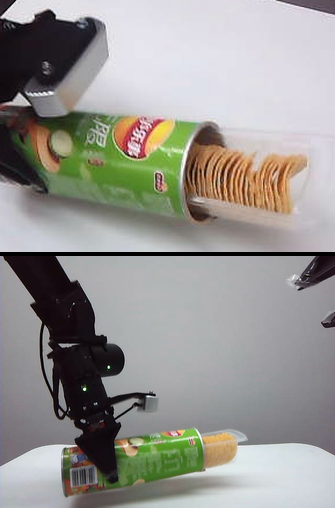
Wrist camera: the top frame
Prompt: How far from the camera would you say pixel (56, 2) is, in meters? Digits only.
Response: 0.638

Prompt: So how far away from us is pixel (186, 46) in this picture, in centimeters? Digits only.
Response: 53.1

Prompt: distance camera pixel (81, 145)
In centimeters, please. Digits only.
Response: 36.0

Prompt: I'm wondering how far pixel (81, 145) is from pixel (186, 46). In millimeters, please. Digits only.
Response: 209

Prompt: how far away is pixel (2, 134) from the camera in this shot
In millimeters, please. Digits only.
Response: 369

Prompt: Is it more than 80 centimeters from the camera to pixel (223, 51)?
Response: Nope.

